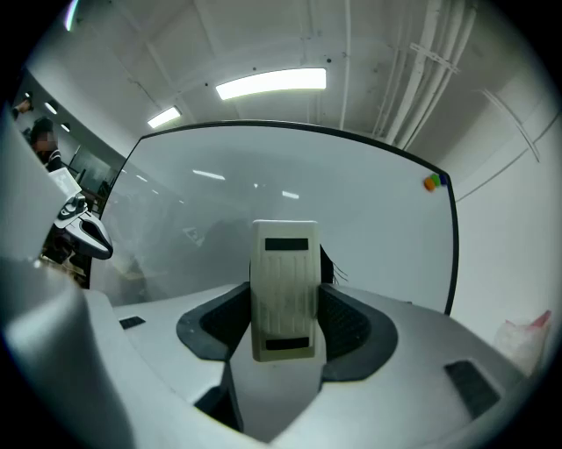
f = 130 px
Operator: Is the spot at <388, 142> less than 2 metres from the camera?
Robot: yep
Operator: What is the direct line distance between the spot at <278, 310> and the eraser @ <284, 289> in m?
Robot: 0.017
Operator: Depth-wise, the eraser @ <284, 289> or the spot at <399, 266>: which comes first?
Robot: eraser @ <284, 289>
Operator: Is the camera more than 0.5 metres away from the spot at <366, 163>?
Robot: nope
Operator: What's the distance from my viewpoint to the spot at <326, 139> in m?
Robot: 0.245
